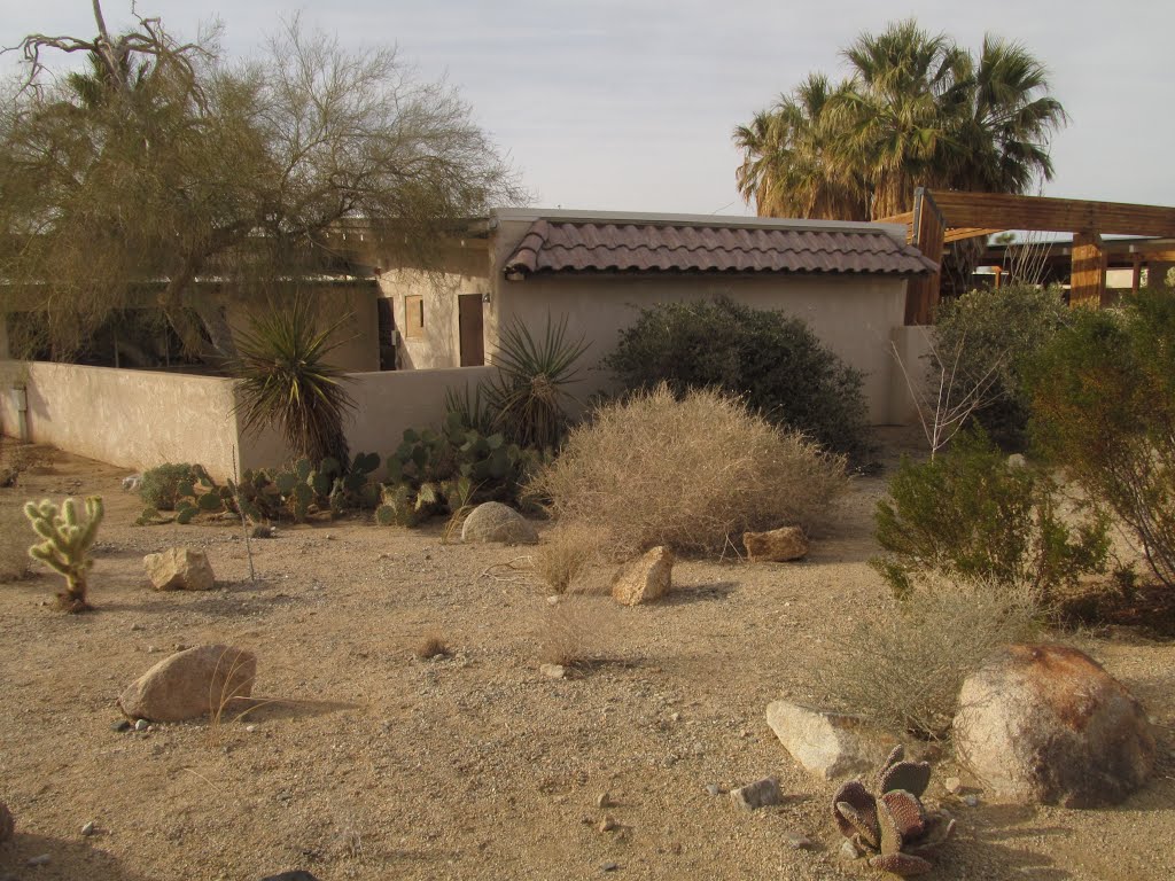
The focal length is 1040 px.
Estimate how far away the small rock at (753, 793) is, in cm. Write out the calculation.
Endpoints: (733, 800), (781, 786)
Actual size ≈ 19.6 cm
Apparent size = √((781 - 733)² + (800 - 786)²) = 50 px
Depth = focal length × actual size / apparent size = 1040 × 19.6 / 50 = 407.7 cm
